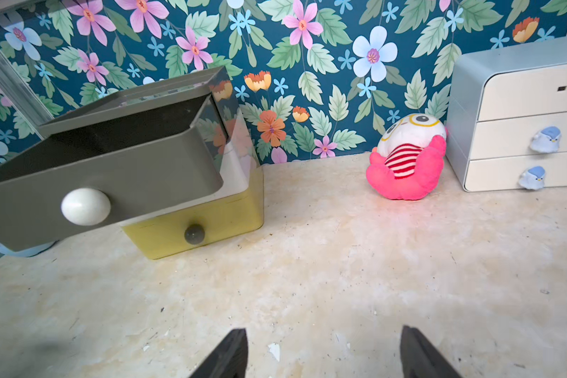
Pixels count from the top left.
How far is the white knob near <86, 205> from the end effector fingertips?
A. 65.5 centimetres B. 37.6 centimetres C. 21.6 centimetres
C
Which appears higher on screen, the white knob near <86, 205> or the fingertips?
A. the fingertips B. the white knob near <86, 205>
B
